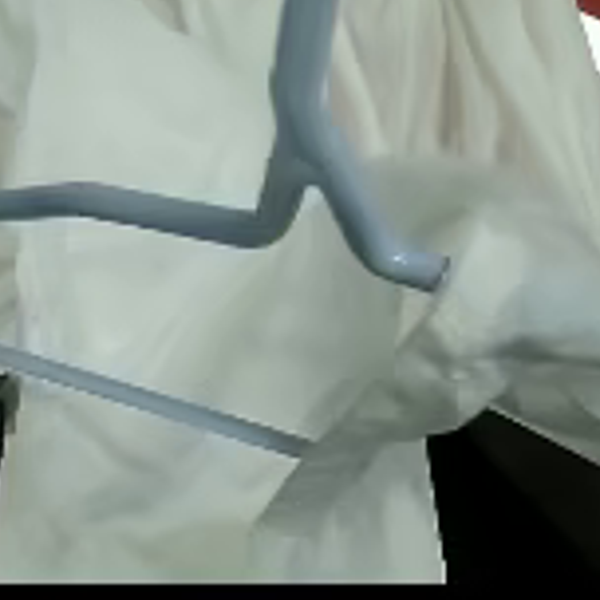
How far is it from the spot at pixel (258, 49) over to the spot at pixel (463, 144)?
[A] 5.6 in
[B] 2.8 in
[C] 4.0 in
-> C
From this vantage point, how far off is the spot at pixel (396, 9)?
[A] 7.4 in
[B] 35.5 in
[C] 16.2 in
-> C
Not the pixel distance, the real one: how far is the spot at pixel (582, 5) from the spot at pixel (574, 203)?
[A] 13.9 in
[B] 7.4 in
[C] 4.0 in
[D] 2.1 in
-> C
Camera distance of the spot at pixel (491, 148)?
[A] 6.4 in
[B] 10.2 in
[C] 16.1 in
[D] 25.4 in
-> C
